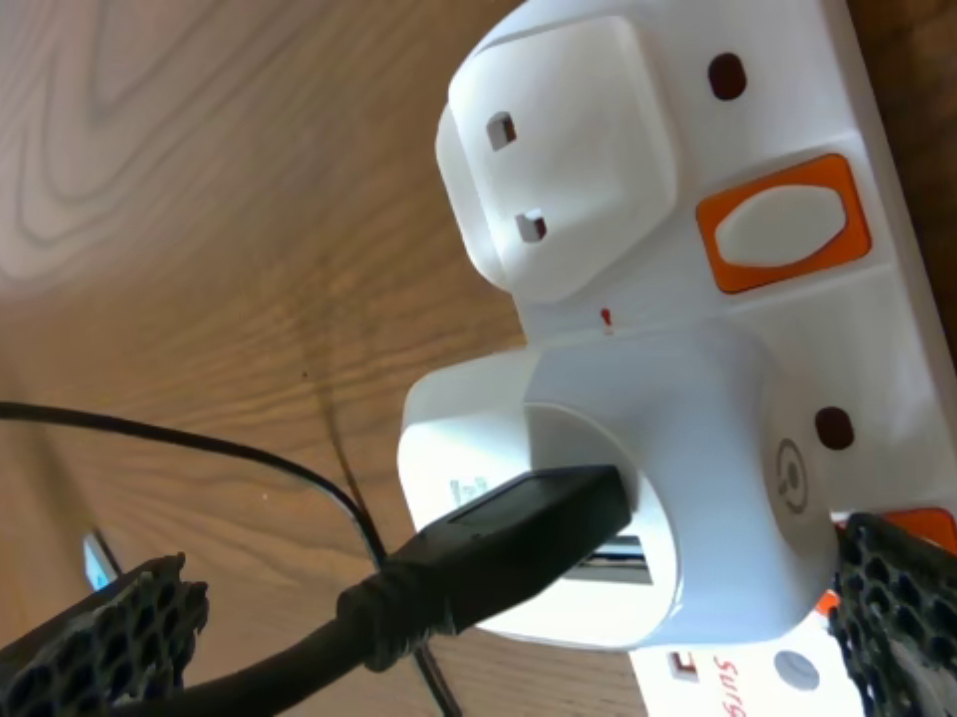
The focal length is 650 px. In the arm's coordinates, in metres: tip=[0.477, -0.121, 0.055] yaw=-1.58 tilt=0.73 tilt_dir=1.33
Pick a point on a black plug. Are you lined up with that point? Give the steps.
Black plug: at (493, 538)
Going straight down, the gripper lands at: (685, 451)
Gap right in the picture ≈ 0.016 m (measured parallel to the ground, though from here the point appears left of the landing spot)
Gap up in the picture ≈ 0.022 m (measured parallel to the ground, though from here the point appears below the landing spot)
Picture right, in the arm's axes = (cos(yaw), sin(yaw)) = (cos(-1.58), sin(-1.58)) = (-0.009, -1.000)
Picture up, in the arm's axes = (-sin(yaw), cos(yaw)) = (1.000, -0.009)
Move = gap right · picture right + gap up · picture up = 0.016 · (-0.009, -1.000) + 0.022 · (1.000, -0.009) = (0.022, -0.016) m
Target = tip + move = (0.477, -0.121) + (0.022, -0.016) = (0.499, -0.137) m
Distance to move = √(0.022² + (-0.016)²) = 0.027 m
Lined up (within 0.02 m)? 0.027 ≥ 0.02, so no
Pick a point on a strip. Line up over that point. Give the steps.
Strip: at (892, 341)
Going straight down, the gripper lands at: (685, 451)
Gap right in the picture ≈ 0.039 m
Gap up in the picture ≈ 0.036 m
Picture right, in the arm's axes = (cos(yaw), sin(yaw)) = (cos(-1.58), sin(-1.58)) = (-0.009, -1.000)
Picture up, in the arm's axes = (-sin(yaw), cos(yaw)) = (1.000, -0.009)
Move = gap right · picture right + gap up · picture up = 0.039 · (-0.009, -1.000) + 0.036 · (1.000, -0.009) = (0.036, -0.039) m
Target = tip + move = (0.477, -0.121) + (0.036, -0.039) = (0.513, -0.160) m
Distance to move = √(0.036² + (-0.039)²) = 0.053 m
Lined up to begin with (within 0.02 m)? 0.053 ≥ 0.02, so no
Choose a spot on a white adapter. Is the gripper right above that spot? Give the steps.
White adapter: at (654, 459)
Going straight down, the gripper lands at: (685, 451)
Gap right in the picture ≈ 0.022 m (measured parallel to the ground, though from here the point appears left of the landing spot)
Gap up in the picture ≈ 0.025 m
Picture right, in the arm's axes = (cos(yaw), sin(yaw)) = (cos(-1.58), sin(-1.58)) = (-0.009, -1.000)
Picture up, in the arm's axes = (-sin(yaw), cos(yaw)) = (1.000, -0.009)
Move = gap right · picture right + gap up · picture up = 0.022 · (-0.009, -1.000) + 0.025 · (1.000, -0.009) = (0.025, -0.022) m
Target = tip + move = (0.477, -0.121) + (0.025, -0.022) = (0.502, -0.143) m
Distance to move = √(0.025² + (-0.022)²) = 0.033 m
Lined up (within 0.02 m)? 0.033 ≥ 0.02, so no
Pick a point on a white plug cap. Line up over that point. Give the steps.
White plug cap: at (551, 148)
Going straight down, the gripper lands at: (685, 451)
Gap right in the picture ≈ -0.015 m
Gap up in the picture ≈ 0.063 m
Picture right, in the arm's axes = (cos(yaw), sin(yaw)) = (cos(-1.58), sin(-1.58)) = (-0.009, -1.000)
Picture up, in the arm's axes = (-sin(yaw), cos(yaw)) = (1.000, -0.009)
Move = gap right · picture right + gap up · picture up = -0.015 · (-0.009, -1.000) + 0.063 · (1.000, -0.009) = (0.063, 0.014) m
Target = tip + move = (0.477, -0.121) + (0.063, 0.014) = (0.540, -0.107) m
Distance to move = √(0.063² + 0.014²) = 0.065 m
Lined up to begin with (within 0.02 m)? 0.065 ≥ 0.02, so no
